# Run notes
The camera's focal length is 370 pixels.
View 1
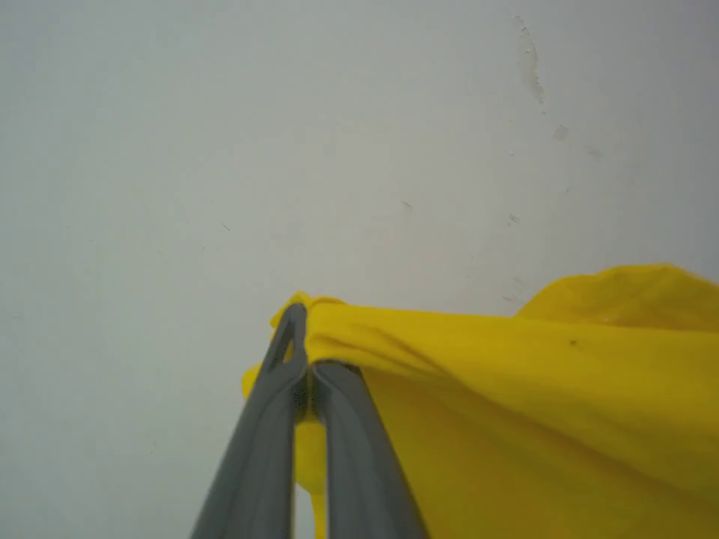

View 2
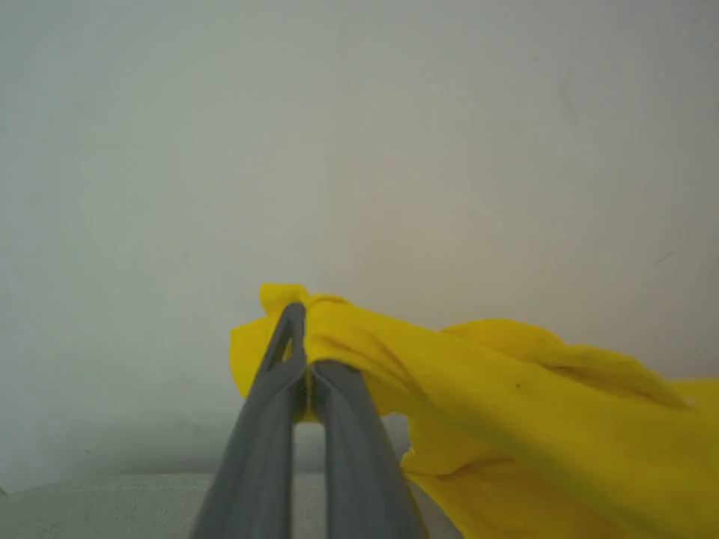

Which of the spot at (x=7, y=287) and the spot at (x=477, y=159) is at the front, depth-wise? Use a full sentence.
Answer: Of the spot at (x=7, y=287) and the spot at (x=477, y=159), the lower depth value goes to the spot at (x=477, y=159).
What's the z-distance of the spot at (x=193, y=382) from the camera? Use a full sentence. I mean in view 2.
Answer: From where the picture was taken, the spot at (x=193, y=382) is about 35.2cm away.
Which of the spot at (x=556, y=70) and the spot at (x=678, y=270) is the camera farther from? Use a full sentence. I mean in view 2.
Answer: In terms of distance to the camera, between the spot at (x=556, y=70) and the spot at (x=678, y=270) the larger belongs to the spot at (x=678, y=270).
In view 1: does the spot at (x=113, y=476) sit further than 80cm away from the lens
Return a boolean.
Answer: false
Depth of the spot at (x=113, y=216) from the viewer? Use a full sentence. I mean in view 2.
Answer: Looking through the camera, the spot at (x=113, y=216) is about 24.6cm away.
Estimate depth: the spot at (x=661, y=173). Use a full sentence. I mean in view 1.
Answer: Along the camera's viewing axis, the spot at (x=661, y=173) is 42.4cm out.
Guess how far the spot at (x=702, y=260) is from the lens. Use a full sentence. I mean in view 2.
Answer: The camera sees the spot at (x=702, y=260) at a depth of 28.5cm.
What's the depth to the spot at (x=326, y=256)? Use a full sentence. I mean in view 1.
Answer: Relative to the camera, the spot at (x=326, y=256) sits at a depth of 40.2cm.
